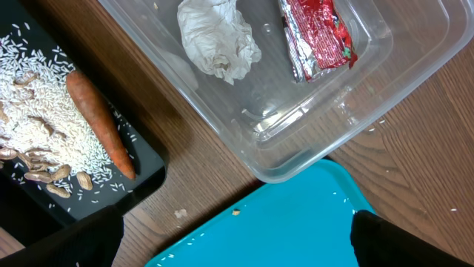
Input: If the aim is to nudge the carrot so it ends up nearer the tissue, should the gripper contact the carrot on its left or right side from the camera's perspective?
Output: left
Input: After a quarter turn to the right, which edge would the black tray @ (33, 208) be closer to, the top or bottom?
Output: top
Input: If rows were numbered upward starting from the bottom edge, which of the tissue or the carrot would be in a higher-numbered row?
Output: the tissue
Input: To bring the carrot into the middle of the view after focusing on the tissue, should I tell the operator to pan left or right?
Output: left
